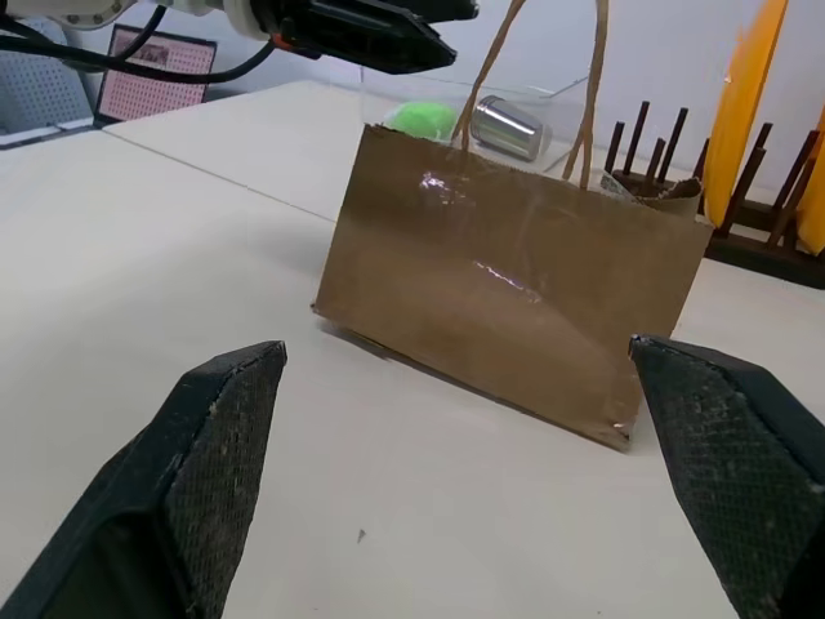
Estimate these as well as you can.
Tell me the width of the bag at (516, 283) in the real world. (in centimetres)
roughly 12.1 cm
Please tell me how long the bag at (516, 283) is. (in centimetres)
roughly 19.2 cm
